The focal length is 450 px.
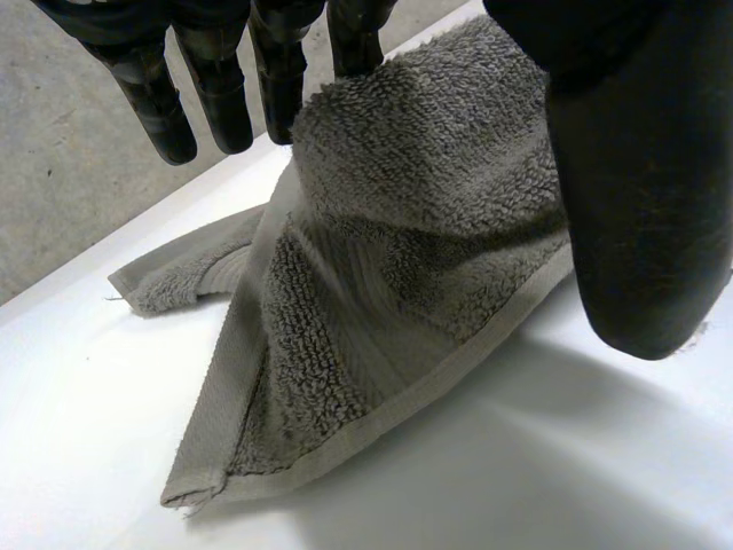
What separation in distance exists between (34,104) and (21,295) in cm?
23.0

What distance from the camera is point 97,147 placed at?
0.573 meters

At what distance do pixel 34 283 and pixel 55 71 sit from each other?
0.263m

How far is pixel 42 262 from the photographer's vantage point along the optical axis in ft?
1.878

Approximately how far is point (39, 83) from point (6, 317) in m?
0.277

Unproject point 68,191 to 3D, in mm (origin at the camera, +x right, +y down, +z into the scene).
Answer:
(-382, -111, 568)

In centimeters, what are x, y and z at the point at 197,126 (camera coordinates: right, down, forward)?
(-23.8, -21.3, 62.7)

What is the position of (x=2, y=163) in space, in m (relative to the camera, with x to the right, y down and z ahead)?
(-0.432, -0.137, 0.527)

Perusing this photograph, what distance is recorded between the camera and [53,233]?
57.1cm

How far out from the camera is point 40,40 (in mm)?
518

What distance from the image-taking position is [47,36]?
0.520m

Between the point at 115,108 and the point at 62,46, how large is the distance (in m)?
0.081

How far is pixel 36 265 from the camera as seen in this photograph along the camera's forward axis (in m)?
0.569

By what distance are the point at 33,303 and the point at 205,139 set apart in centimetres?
30.2

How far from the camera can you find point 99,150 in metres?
0.575

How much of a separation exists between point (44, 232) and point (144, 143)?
0.169 m

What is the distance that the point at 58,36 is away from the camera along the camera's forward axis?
0.526 meters

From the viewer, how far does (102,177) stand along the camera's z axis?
584mm
